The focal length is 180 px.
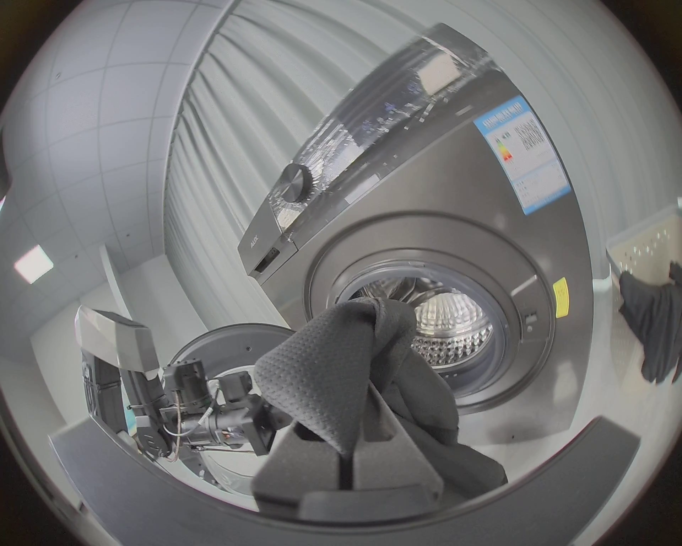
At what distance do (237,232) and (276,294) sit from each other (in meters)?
1.099

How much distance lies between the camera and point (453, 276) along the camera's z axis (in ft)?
0.705

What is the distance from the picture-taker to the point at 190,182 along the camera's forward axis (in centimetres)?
144.6

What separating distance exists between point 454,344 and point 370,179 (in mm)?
453

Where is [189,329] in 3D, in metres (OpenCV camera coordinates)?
(-2.996, 1.129, 2.919)

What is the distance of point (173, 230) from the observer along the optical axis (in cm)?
231.6

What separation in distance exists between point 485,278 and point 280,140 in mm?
1057

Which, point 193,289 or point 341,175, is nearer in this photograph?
point 341,175

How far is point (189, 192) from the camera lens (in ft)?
5.048

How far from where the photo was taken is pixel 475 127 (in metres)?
0.129

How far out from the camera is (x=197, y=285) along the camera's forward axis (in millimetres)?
2419

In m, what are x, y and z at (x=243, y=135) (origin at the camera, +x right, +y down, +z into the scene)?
(-0.618, -0.860, 0.909)

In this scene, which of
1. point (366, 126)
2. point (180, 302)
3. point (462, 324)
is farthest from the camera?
point (180, 302)

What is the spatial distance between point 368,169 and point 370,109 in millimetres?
73

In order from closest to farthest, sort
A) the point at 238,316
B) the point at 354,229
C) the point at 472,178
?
the point at 472,178, the point at 354,229, the point at 238,316

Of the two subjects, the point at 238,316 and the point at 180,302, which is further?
the point at 180,302

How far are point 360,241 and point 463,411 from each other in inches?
16.66

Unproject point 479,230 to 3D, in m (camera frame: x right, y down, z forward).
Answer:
(0.156, -0.048, 0.176)

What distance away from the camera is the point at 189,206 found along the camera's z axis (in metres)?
1.633

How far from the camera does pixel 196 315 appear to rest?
3131mm

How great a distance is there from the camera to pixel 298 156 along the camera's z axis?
251 millimetres

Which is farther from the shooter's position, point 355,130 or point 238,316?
point 238,316

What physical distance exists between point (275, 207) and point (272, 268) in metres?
0.142
